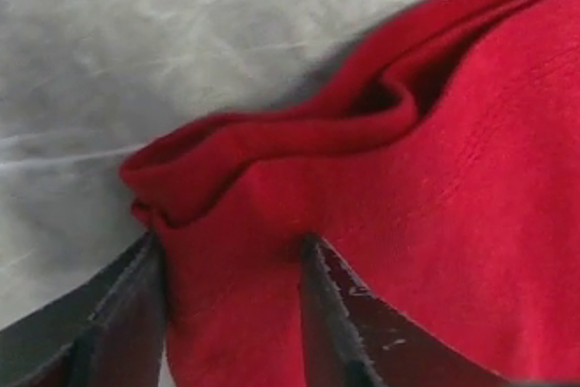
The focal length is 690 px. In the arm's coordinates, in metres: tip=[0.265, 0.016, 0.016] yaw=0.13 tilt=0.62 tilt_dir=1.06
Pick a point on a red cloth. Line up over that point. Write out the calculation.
Red cloth: at (566, 160)
Going straight down, the gripper lands at: (233, 248)
Offset right in the picture ~ 0.091 m
Offset up in the picture ~ 0.008 m
Picture right, in the arm's axes = (cos(yaw), sin(yaw)) = (cos(0.13), sin(0.13)) = (0.992, 0.130)
Picture up, in the arm's axes = (-sin(yaw), cos(yaw)) = (-0.130, 0.992)
Move = offset right * picture right + offset up * picture up = 0.091 * (0.992, 0.130) + 0.008 * (-0.130, 0.992) = (0.089, 0.020) m
Target = tip + move = (0.265, 0.016) + (0.089, 0.020) = (0.354, 0.036) m
Length of the move = sqrt(0.089**2 + 0.020**2) = 0.091 m
Lined up before the move (within 0.02 m)? 0.091 >= 0.02, so no
